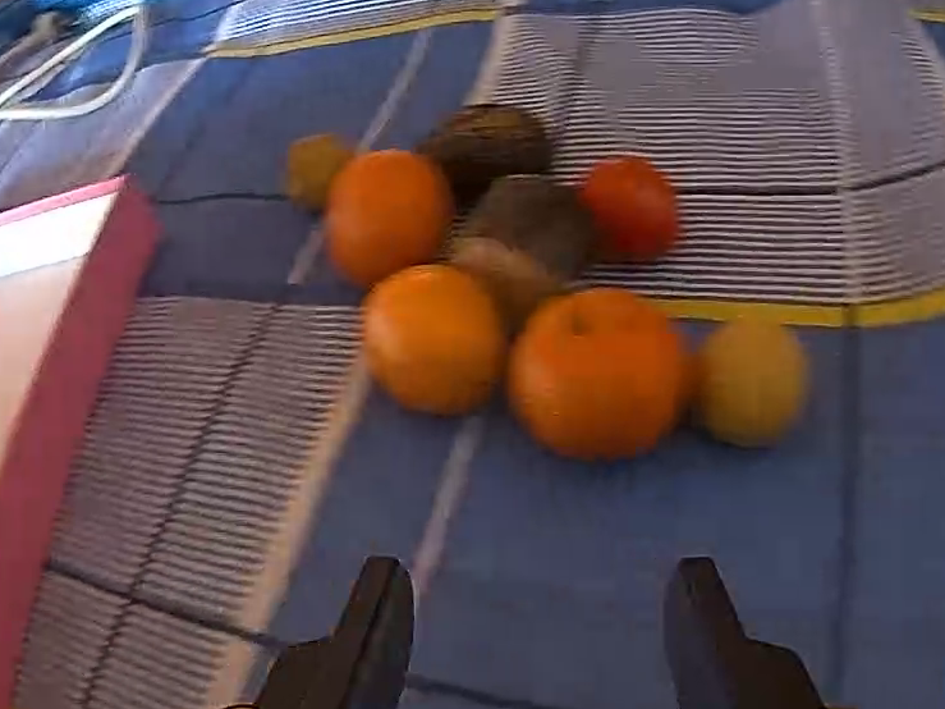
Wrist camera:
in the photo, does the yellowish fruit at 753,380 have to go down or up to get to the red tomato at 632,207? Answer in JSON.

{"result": "up"}

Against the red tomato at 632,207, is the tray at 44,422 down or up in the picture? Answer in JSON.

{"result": "down"}

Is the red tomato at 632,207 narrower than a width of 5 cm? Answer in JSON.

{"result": true}

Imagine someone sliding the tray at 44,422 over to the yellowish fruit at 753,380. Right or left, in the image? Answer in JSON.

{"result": "right"}

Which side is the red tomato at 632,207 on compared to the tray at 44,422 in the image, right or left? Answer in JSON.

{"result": "right"}

